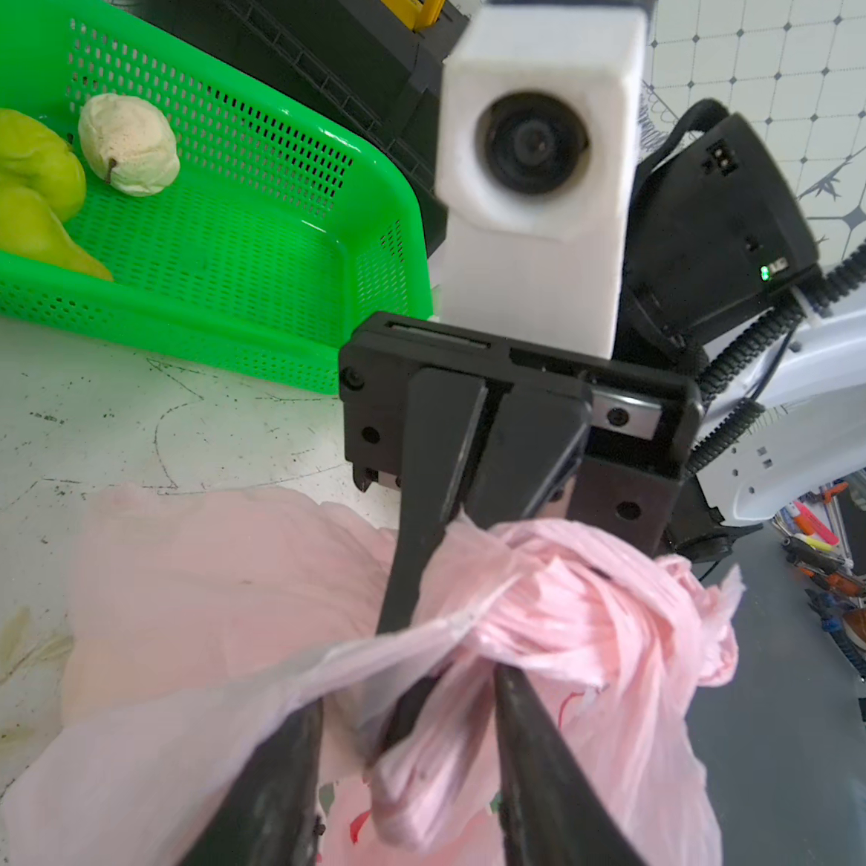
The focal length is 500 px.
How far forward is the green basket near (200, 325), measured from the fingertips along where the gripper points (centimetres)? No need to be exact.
24 cm.
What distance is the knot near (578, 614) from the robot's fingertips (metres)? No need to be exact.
0.03 m.
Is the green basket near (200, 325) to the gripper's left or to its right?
Left.
